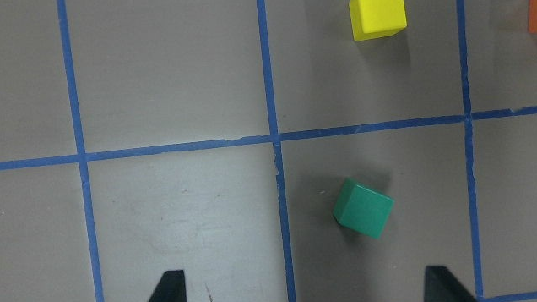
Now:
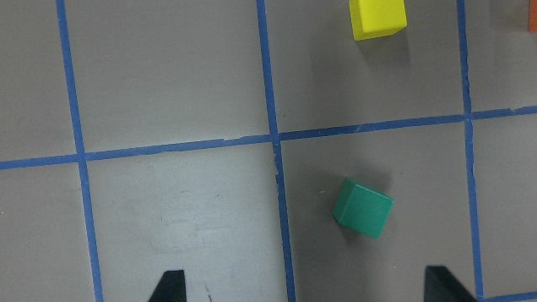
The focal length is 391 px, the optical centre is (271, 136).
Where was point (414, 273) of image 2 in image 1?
[414, 273]
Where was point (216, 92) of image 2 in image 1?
[217, 93]
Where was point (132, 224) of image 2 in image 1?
[132, 224]
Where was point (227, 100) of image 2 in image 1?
[228, 100]
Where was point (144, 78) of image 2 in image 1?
[145, 78]
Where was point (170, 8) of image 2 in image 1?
[170, 9]
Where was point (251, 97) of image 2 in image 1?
[251, 98]
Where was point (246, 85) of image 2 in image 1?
[246, 86]
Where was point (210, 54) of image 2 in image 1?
[211, 55]
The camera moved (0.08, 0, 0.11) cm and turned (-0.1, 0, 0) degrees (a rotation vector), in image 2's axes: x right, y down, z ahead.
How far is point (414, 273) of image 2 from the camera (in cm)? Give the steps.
Match in image 1: (414, 273)
Lens distortion: small
With the camera's turn undone = (414, 273) rotated by (0.1, 0, 0) degrees = (414, 272)
Shift in y = 272 - 273 = -1 px, too small to triangulate
Estimated depth ~ 50.0 cm
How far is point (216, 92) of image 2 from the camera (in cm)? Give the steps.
Match in image 1: (217, 93)
Lens distortion: small
With the camera's turn undone = (217, 93) rotated by (0.1, 0, 0) degrees = (217, 92)
Shift in x = 217 - 216 = 1 px, too small to triangulate
Estimated depth ~ 48.2 cm
